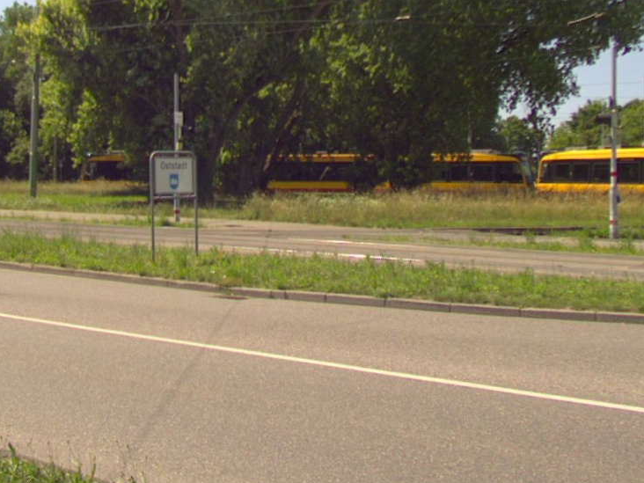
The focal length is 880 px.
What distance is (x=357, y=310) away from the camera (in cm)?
1100

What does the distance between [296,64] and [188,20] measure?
498 centimetres

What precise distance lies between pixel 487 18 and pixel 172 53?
1364 cm

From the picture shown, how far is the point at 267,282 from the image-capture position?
12487mm

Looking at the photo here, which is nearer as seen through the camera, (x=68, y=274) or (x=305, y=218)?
(x=68, y=274)

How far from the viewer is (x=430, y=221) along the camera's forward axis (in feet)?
90.5

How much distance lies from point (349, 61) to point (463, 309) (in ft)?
105

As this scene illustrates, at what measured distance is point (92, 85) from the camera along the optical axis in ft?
115

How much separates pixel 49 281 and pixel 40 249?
7.81 ft

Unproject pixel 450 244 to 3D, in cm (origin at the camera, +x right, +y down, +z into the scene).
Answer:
(284, 3, 2098)

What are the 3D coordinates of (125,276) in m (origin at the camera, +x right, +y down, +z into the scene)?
(-3.00, 0.54, 13.27)

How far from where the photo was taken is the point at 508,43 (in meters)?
41.6

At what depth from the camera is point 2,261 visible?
14.9 m

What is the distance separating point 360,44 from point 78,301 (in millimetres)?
33094

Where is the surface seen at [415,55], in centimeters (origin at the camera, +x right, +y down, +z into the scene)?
(397, -782, 3889)

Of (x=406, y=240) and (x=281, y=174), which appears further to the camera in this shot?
(x=281, y=174)

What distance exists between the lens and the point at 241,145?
4497 cm

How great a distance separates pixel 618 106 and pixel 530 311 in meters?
13.0

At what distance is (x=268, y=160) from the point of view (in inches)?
2182

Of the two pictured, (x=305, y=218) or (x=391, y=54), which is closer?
(x=305, y=218)

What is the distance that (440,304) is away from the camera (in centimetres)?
1112

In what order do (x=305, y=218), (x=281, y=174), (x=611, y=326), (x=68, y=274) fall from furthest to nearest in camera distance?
(x=281, y=174) → (x=305, y=218) → (x=68, y=274) → (x=611, y=326)

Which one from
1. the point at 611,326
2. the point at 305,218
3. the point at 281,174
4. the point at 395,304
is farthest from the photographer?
the point at 281,174
